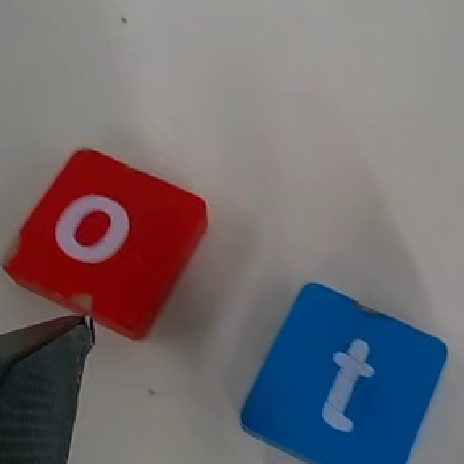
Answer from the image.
The picture puts the blue block at x=347, y=381 at a depth of 4.8 in.
The estimated width of the blue block at x=347, y=381 is 1.3 in.
Measured point to point, the blue block at x=347, y=381 and the red block at x=111, y=236 are 2.2 in apart.
Measured from the camera, the red block at x=111, y=236 is 5.2 in away.
